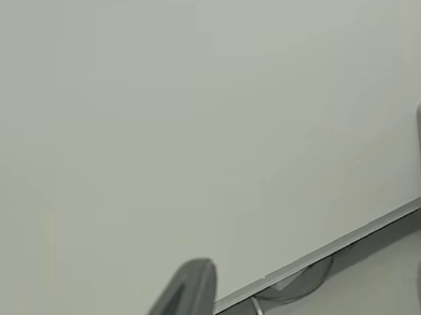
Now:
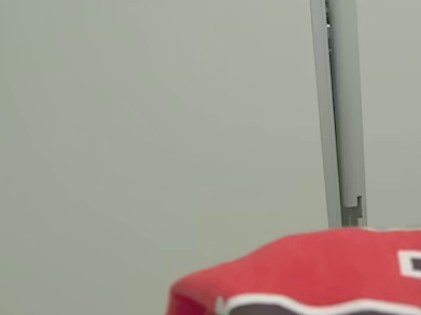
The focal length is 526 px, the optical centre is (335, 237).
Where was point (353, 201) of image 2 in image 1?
out of view
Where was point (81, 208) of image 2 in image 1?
out of view
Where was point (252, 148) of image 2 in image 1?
out of view
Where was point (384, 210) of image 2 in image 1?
out of view
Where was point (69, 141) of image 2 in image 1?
out of view
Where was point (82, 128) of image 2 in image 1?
out of view
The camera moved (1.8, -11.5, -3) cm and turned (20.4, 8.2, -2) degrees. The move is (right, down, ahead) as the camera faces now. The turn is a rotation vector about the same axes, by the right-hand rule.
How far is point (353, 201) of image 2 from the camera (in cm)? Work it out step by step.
In image 1: out of view, so can't triangulate
Estimated depth ~ 81.2 cm
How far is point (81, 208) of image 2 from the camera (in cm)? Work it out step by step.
In image 1: out of view, so can't triangulate
Estimated depth ~ 57.1 cm
